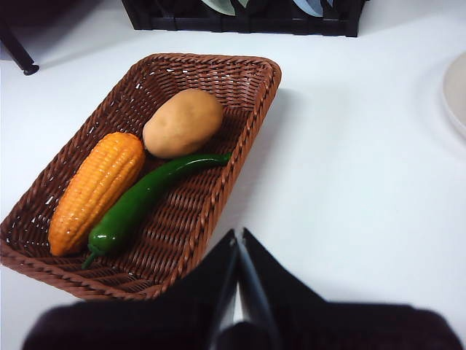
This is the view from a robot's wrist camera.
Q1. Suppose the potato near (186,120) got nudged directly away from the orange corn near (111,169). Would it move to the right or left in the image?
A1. right

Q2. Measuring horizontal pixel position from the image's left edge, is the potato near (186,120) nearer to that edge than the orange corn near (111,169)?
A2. no

